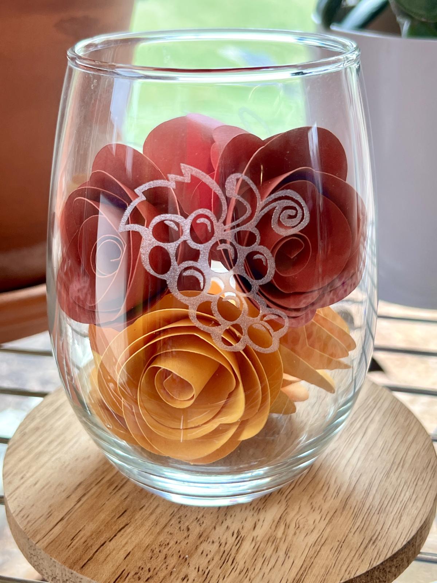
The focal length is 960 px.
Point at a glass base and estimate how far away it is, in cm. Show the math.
Position in the image: (212, 477)
Endpoints: (119, 470), (314, 460)
Apparent size = √((314 - 119)² + (470 - 460)²) = 195 px
Real size ≈ 5.4 cm
Distance = focal length × real size / apparent size = 960 × 5.4 / 195 = 26.6 cm
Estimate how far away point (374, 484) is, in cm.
29.0
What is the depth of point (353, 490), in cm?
28.7
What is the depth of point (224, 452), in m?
0.251
